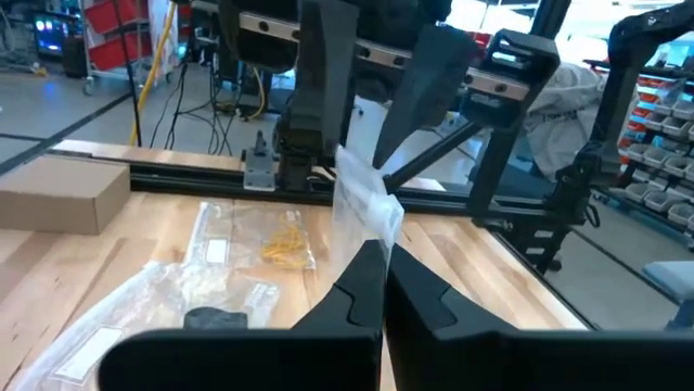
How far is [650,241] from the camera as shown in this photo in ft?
8.933

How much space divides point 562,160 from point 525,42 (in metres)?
2.101

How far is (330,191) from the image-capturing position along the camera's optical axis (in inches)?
24.25

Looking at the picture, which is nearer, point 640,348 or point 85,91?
point 640,348

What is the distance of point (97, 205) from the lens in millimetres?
409

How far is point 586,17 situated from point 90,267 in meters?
4.325

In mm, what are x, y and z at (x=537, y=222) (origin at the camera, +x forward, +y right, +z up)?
(735, 394, -49)

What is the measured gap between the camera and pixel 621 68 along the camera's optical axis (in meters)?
0.667

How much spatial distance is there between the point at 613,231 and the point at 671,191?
697 mm

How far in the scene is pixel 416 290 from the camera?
7.3 cm

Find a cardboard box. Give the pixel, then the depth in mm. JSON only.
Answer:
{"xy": [60, 196], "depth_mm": 394}

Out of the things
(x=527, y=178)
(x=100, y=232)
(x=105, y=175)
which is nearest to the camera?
(x=100, y=232)

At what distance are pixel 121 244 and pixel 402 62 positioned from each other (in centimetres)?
39.4

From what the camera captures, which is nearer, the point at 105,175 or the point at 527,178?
the point at 105,175

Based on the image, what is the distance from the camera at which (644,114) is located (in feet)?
10.719

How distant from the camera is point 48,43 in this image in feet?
11.665

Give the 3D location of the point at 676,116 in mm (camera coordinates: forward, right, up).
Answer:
(3042, 2855, 718)

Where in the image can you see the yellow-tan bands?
[287,244]

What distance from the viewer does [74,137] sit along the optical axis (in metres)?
2.453
